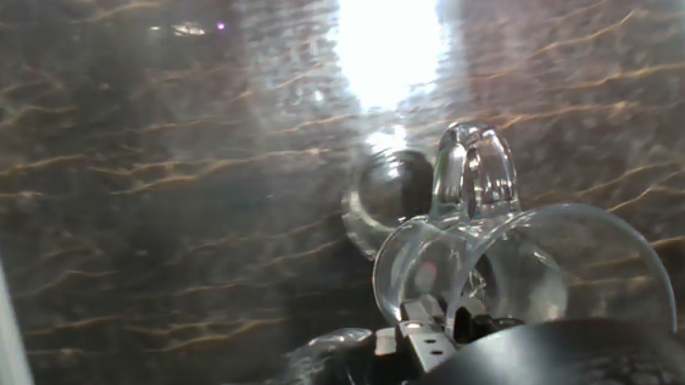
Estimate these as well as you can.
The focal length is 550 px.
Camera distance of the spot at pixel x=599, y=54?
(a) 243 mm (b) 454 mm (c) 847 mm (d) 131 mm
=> b
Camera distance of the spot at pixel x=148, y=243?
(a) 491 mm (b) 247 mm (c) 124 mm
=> a
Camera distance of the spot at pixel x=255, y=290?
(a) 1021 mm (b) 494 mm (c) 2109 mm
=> b
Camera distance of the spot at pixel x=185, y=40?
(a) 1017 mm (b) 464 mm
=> b
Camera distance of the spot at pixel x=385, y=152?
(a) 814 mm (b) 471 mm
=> b
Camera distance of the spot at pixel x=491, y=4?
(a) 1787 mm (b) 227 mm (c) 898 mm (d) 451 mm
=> d
